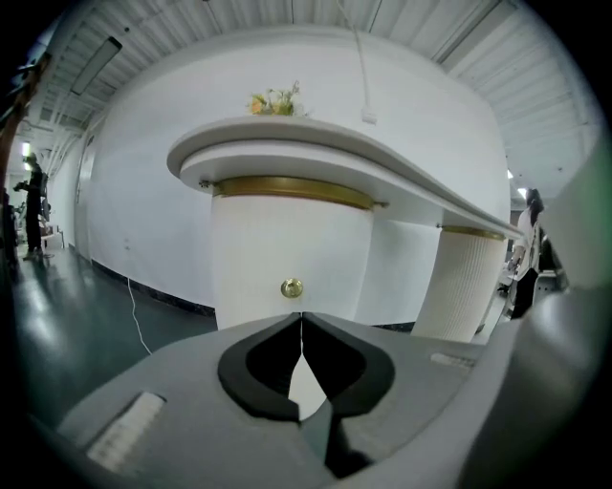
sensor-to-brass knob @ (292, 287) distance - 0.178 metres
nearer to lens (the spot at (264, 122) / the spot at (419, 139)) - the spot at (264, 122)
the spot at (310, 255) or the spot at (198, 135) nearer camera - the spot at (198, 135)
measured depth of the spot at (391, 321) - 0.807 metres
